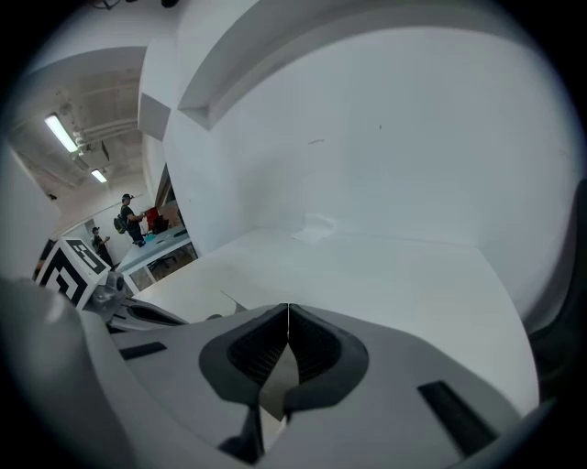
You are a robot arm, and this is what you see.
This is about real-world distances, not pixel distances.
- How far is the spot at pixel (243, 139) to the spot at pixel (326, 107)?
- around 35.5 cm
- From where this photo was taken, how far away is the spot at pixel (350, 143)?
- around 30.0 cm
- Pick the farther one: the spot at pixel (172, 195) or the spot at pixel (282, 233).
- the spot at pixel (172, 195)
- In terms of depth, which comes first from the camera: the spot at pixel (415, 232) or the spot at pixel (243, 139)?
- the spot at pixel (415, 232)
